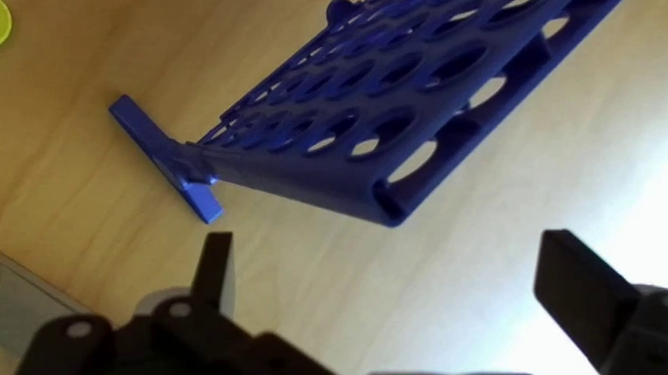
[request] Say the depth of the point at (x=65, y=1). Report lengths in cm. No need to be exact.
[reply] About 32 centimeters from the camera.
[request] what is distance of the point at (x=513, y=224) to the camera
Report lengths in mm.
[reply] Maybe 537 millimeters.
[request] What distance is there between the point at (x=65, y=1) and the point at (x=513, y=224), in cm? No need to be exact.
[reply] The distance is about 41 centimeters.
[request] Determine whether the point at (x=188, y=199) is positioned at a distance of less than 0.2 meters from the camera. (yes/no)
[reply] no
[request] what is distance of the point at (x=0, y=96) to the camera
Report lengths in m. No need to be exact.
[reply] It's about 0.31 meters away.
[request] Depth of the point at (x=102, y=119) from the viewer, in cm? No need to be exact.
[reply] Maybe 33 centimeters.
